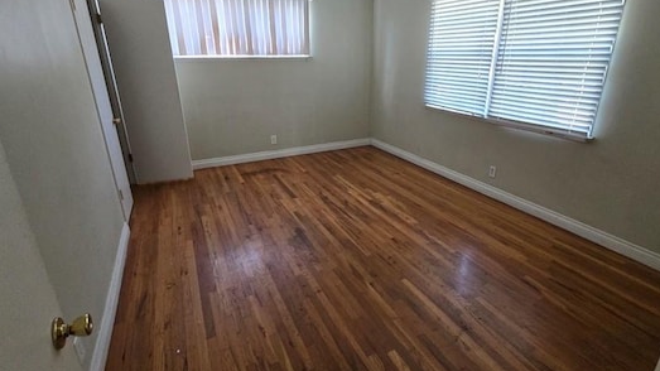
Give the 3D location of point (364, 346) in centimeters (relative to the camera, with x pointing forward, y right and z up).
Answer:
(168, 18, -82)

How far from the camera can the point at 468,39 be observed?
125 inches

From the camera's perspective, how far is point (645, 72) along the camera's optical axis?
6.55ft

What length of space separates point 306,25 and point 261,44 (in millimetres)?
666

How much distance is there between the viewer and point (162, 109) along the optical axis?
354 cm

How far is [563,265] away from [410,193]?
1506mm

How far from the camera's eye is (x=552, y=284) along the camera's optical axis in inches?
80.4

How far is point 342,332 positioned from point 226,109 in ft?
10.8

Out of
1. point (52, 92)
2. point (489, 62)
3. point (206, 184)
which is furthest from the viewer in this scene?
point (206, 184)

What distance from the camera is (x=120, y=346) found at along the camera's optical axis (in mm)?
1737

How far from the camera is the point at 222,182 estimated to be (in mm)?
3831

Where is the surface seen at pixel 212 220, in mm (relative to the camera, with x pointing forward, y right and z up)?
(2970, -1050, -306)

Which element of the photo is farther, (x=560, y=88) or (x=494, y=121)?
(x=494, y=121)

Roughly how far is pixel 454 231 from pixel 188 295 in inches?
80.2

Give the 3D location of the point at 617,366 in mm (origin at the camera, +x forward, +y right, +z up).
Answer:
(1525, 1382, -864)

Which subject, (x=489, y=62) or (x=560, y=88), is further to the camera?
(x=489, y=62)

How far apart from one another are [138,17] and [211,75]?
0.92 metres

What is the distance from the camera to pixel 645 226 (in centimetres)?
217

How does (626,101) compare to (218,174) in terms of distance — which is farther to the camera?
(218,174)

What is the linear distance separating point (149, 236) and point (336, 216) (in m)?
1.56

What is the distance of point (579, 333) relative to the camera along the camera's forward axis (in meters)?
1.70

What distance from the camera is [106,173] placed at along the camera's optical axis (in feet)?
7.70

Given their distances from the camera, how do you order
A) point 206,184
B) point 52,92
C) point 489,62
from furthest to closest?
point 206,184 → point 489,62 → point 52,92
